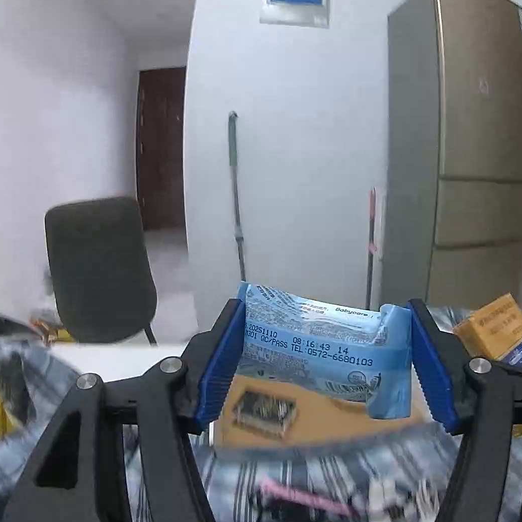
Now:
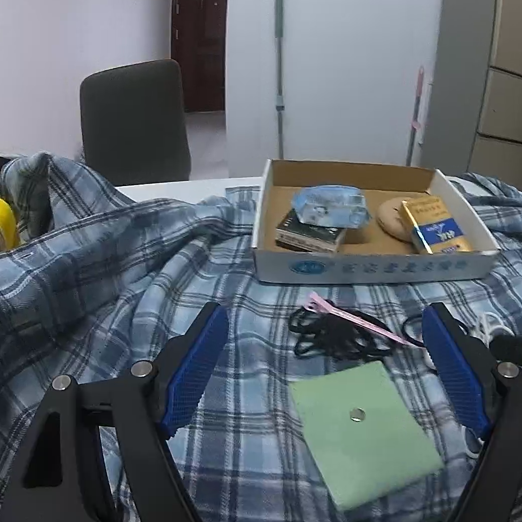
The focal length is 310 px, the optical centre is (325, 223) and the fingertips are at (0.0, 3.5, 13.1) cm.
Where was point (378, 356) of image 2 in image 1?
out of view
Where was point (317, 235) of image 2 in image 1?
[268, 417]
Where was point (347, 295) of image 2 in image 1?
[300, 474]
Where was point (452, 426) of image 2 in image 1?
out of view
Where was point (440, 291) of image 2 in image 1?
[389, 455]
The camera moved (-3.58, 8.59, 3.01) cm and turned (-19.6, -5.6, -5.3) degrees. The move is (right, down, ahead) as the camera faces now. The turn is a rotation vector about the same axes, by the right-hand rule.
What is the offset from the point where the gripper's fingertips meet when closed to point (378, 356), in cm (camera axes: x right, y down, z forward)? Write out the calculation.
Same point in image 1: out of view, so can't triangulate
Depth ≈ 21.4 cm
Right of the camera ≈ 4.0 cm
Down from the camera ≈ 9.9 cm
Offset = (right, down, depth) − fingertips = (4.0, 9.9, 21.4) − (0.0, 3.5, 13.1) = (4.0, 6.4, 8.3) cm
Between the fingers? no
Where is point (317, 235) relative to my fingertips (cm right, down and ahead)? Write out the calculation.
Same point in image 1: (268, 417)
Lens distortion: too large to triangulate
Depth ≈ 30.4 cm
Right of the camera = (x − centre x) × depth ÷ focal length = (317 − 325) × 30.4 ÷ 310 = -0.8 cm
Down from the camera = (y − centre y) × depth ÷ focal length = (235 − 223) × 30.4 ÷ 310 = 1.2 cm
Offset = (right, down, depth) − fingertips = (-0.8, 1.2, 30.4) − (0.0, 3.5, 13.1) = (-0.8, -2.3, 17.3) cm
Between the fingers? no
